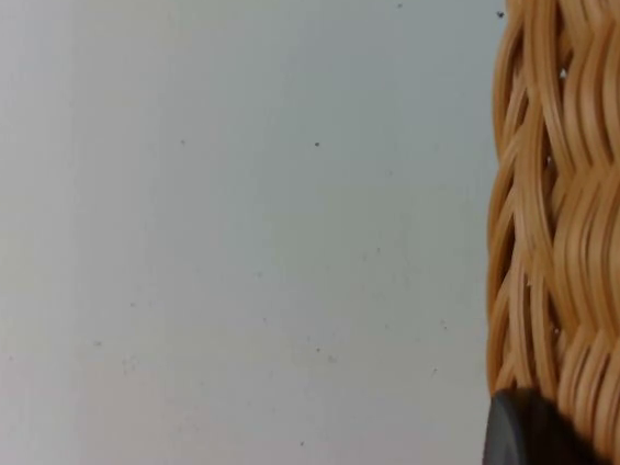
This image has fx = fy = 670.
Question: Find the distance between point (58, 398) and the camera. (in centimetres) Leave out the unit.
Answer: 24.0

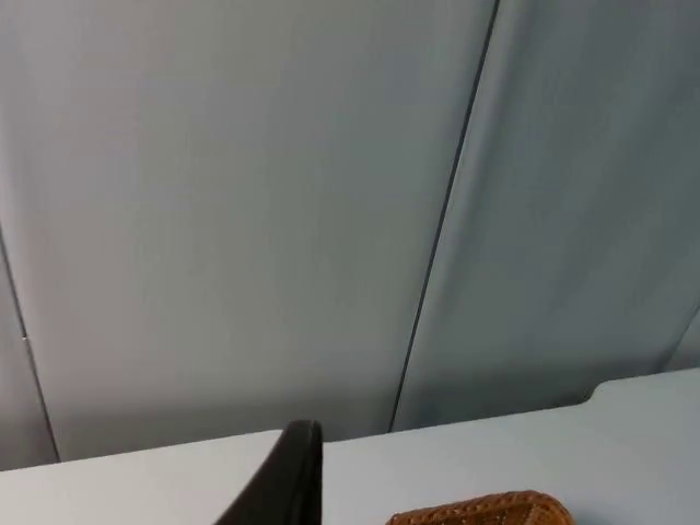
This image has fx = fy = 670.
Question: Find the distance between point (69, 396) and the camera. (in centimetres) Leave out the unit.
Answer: 71.1

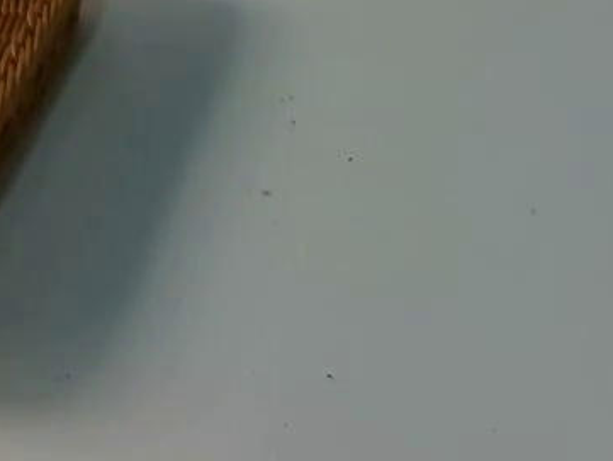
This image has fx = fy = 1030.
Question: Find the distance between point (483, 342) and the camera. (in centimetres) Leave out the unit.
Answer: 46.1

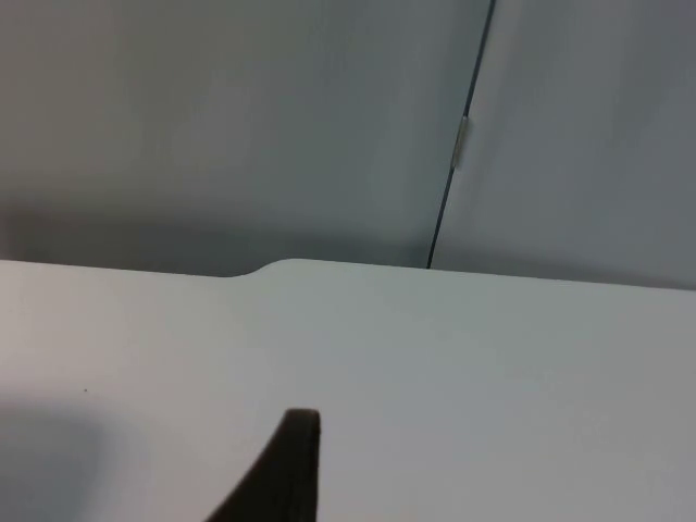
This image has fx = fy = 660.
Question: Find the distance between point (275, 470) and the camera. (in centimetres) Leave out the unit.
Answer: 9.2

